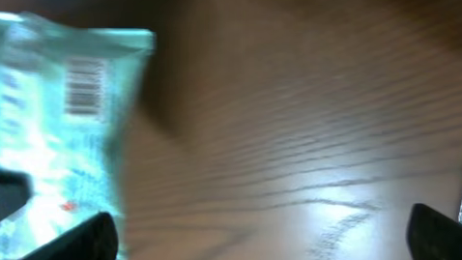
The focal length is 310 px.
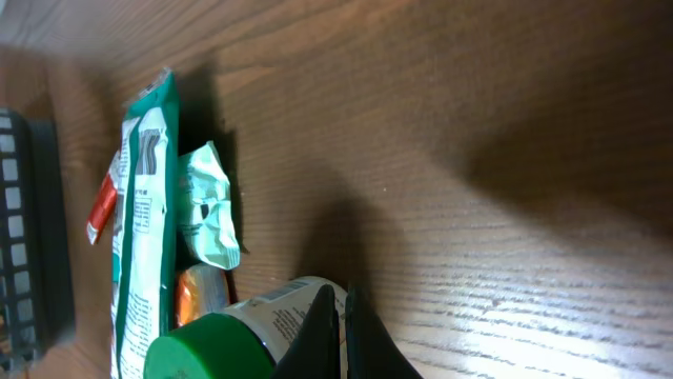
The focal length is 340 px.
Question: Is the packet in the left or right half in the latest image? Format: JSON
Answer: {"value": "left"}

